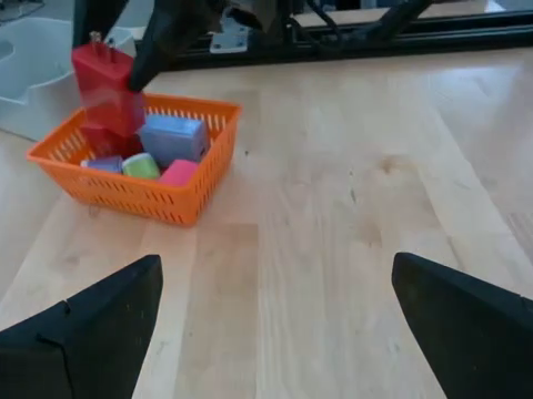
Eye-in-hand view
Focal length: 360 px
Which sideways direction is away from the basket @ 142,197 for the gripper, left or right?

Right

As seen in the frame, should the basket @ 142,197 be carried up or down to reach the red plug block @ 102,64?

Up

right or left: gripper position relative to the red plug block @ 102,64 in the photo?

Right

